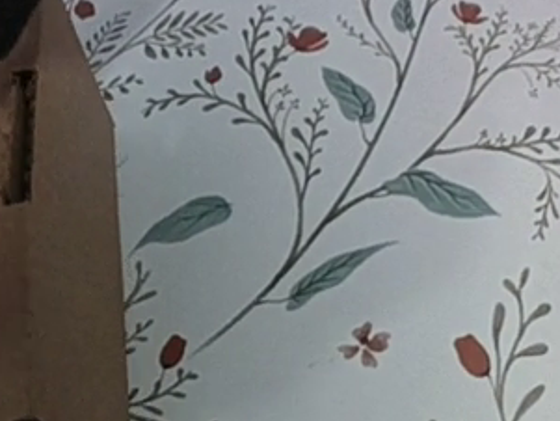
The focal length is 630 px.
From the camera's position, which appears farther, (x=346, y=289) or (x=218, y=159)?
(x=218, y=159)

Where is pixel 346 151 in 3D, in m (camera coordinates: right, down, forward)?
(0.018, -0.016, 0.172)

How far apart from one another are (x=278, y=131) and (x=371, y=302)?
56 mm

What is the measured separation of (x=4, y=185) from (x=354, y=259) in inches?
3.48

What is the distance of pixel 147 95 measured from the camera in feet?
0.608

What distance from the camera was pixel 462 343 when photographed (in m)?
0.143

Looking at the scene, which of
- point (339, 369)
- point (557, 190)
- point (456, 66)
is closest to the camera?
point (339, 369)

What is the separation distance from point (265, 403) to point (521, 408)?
5.9cm

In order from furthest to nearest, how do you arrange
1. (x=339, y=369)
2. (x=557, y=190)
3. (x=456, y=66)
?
(x=456, y=66)
(x=557, y=190)
(x=339, y=369)

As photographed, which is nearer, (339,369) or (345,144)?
(339,369)

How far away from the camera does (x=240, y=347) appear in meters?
0.144

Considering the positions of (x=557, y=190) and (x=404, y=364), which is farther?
(x=557, y=190)

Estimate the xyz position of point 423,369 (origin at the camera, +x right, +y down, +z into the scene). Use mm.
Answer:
(33, 36, 140)

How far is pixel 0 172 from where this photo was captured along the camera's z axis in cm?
9.5

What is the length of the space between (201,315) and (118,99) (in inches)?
2.98

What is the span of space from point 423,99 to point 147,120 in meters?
0.080

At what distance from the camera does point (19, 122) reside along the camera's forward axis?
0.101 meters

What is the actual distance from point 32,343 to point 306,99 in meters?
0.120

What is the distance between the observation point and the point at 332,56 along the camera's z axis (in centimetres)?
19.1

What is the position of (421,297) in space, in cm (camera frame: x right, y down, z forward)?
(3.4, 2.0, 14.9)

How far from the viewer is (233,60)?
0.630ft

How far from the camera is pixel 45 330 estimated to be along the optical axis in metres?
0.089

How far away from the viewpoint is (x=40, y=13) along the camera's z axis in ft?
0.375
